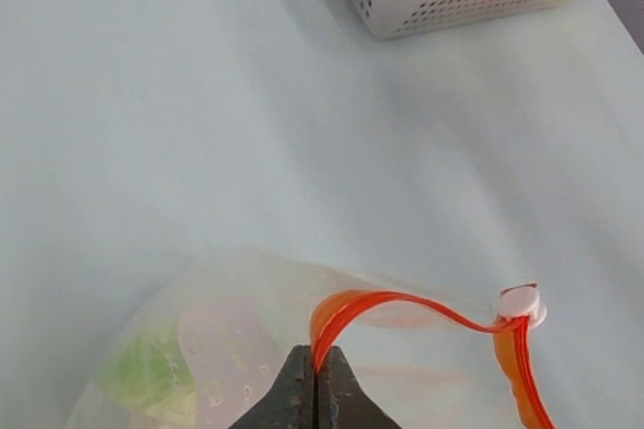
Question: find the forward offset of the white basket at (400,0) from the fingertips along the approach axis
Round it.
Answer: Roughly 40 centimetres.

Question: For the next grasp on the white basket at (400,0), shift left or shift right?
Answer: Right, judging by the image.

